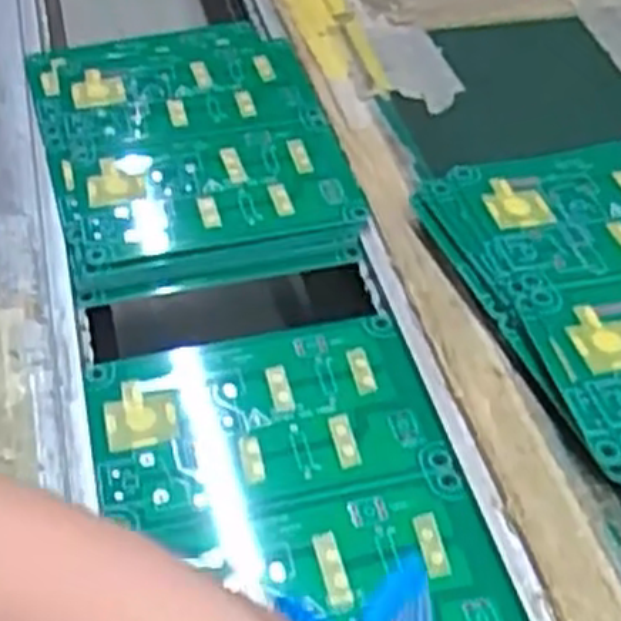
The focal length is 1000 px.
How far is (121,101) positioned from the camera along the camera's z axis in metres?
0.546

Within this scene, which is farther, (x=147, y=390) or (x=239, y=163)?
(x=239, y=163)

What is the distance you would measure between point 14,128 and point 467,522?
1.044 feet

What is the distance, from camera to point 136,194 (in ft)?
1.610

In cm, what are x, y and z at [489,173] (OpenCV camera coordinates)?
(8.5, -6.5, 47.4)

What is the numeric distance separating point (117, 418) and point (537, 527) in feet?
0.554

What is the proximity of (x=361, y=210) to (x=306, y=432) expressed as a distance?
126mm

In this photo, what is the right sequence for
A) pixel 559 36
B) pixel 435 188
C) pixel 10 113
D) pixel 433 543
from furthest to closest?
pixel 559 36, pixel 10 113, pixel 435 188, pixel 433 543

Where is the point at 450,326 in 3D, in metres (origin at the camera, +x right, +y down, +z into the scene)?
(0.060, 0.007, 0.435)

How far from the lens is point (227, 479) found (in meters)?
0.394

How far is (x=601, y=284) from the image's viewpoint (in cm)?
42.5

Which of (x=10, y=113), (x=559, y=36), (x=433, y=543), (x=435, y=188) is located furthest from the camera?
(x=559, y=36)

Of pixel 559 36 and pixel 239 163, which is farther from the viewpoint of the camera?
pixel 559 36

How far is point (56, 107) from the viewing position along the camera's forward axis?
54.6 centimetres

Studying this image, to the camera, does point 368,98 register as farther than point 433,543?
Yes

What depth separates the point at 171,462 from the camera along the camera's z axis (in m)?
0.395

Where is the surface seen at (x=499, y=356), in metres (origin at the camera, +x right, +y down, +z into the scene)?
(0.078, 0.019, 0.420)

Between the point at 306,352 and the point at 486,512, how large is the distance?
4.11 inches

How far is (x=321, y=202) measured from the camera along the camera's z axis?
490mm

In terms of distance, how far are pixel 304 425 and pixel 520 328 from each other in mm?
97

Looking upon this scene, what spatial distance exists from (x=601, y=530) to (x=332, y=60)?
1.063ft

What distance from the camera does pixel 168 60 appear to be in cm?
57.6

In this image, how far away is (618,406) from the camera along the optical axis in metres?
0.380
